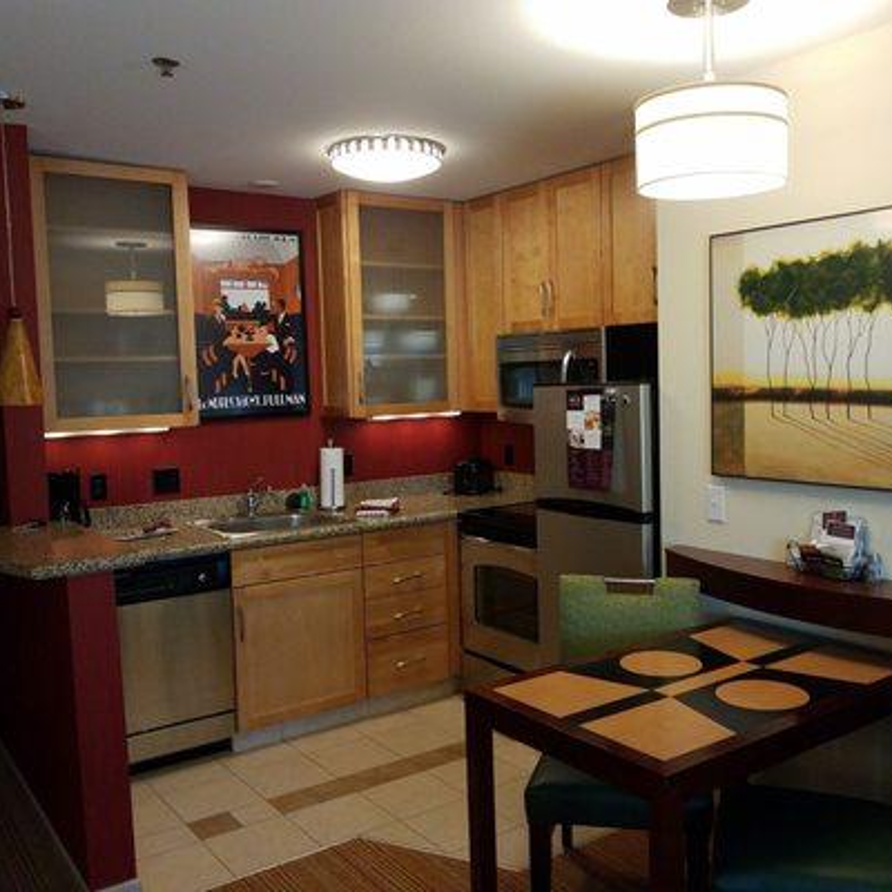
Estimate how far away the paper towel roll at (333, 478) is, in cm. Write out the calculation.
Endpoints: (331, 445), (332, 510)
Actual size ≈ 31.5 cm
Size in the image = √((332 - 331)² + (510 - 445)²) = 65 px
Focal length ≈ 910 px
Distance from the camera = focal length × actual size / size in the image = 910 × 31.5 / 65 = 441.0 cm
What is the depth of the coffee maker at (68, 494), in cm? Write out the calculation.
Endpoints: (69, 470), (69, 522)
Actual size ≈ 21.6 cm
Size in the image = 522 - 470 = 52 px
Distance from the camera = focal length × actual size / size in the image = 910 × 21.6 / 52 = 378.0 cm
